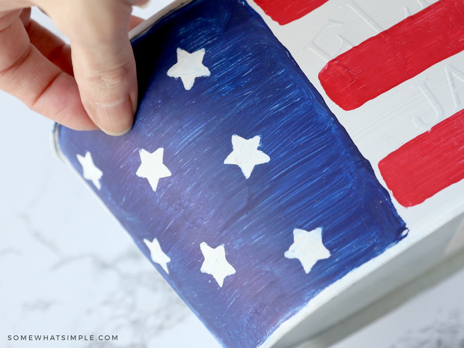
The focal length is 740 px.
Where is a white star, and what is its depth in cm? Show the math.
Location: (307, 248)
Edges: (304, 229), (310, 270)
Size in pixels = sqrt((310 - 304)**2 + (270 - 229)**2) = 41 px
Actual size ~ 1.6 cm
Distance from the camera = focal length * actual size / size in pixels = 740 * 1.6 / 41 = 28.9 cm
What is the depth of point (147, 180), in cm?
31.2
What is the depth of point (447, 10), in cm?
30.8
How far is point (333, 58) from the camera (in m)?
0.303
